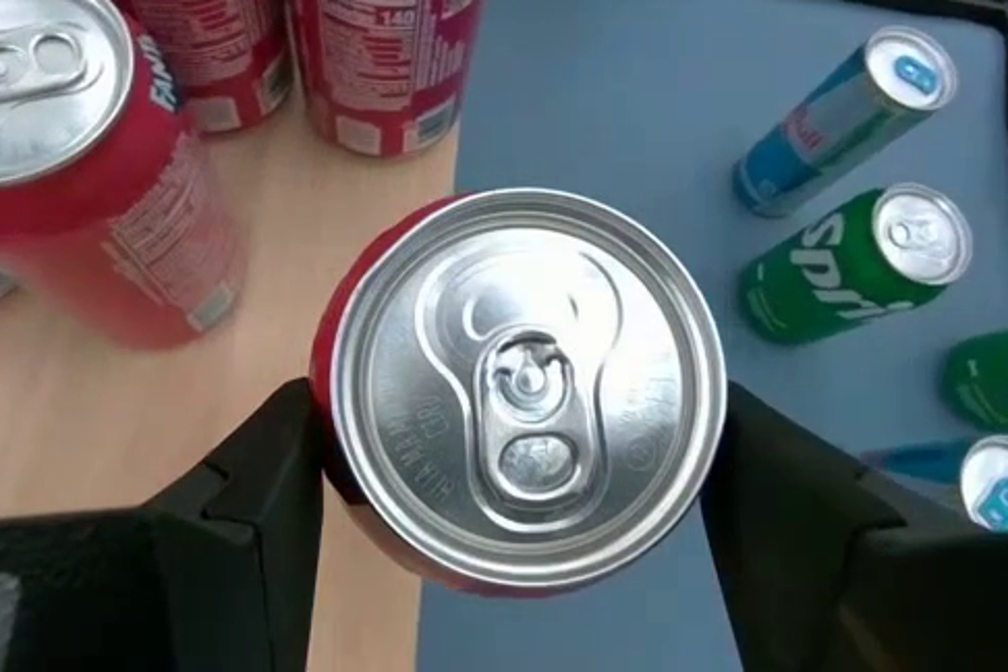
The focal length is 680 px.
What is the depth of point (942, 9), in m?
0.545
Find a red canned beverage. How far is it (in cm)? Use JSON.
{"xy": [11, 92], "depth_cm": 13.4}
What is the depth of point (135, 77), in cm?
14.1
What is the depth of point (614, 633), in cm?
35.2
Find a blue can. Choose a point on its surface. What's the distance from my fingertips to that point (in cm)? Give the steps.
Where the fingertips would meet: pixel (518, 419), depth ≈ 10.9 cm
Blue can: pixel (890, 84), depth ≈ 34.7 cm
Ahead = object depth − fingertip depth = 34.7 − 10.9 = 23.8 cm
Right of the fingertips ≈ 21.7 cm
Down from the fingertips ≈ -13.4 cm
Straight-line distance = √(ahead² + right² + down²) = √(23.8² + 21.7² + (-13.4)²) = 34.9 cm
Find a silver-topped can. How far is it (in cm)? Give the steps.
Position in the image: (521, 374)
Opposite edges: (486, 194), (557, 590)
Apparent span = √((557 − 486)² + (590 − 194)²) = 402 px
Physical span ≈ 5.4 cm
Depth = focal length × physical span / apparent span = 680 × 5.4 / 402 = 9.1 cm
